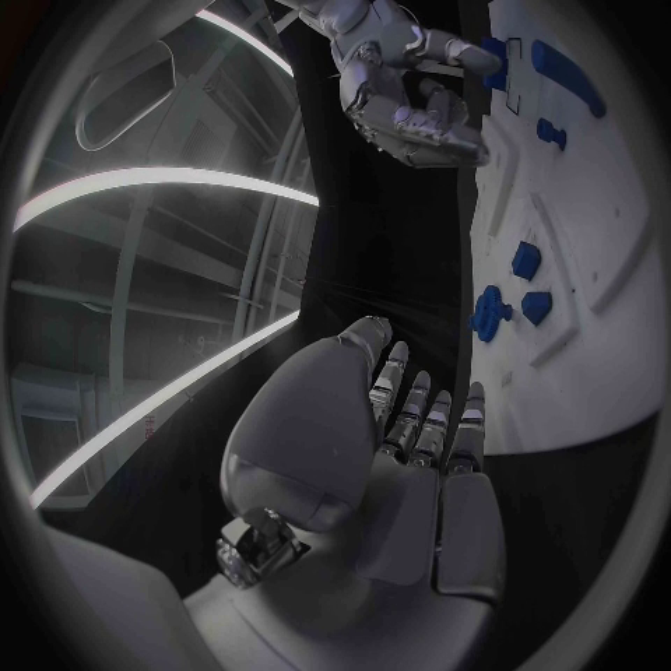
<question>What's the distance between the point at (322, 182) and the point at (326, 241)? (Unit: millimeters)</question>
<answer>453 millimeters</answer>
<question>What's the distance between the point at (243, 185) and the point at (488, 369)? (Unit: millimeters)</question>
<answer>1918 millimeters</answer>
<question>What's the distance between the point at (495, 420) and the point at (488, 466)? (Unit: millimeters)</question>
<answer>39 millimeters</answer>
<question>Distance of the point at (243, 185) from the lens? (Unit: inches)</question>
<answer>53.5 inches</answer>
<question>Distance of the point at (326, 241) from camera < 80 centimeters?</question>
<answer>no</answer>
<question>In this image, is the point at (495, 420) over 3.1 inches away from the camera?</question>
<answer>yes</answer>
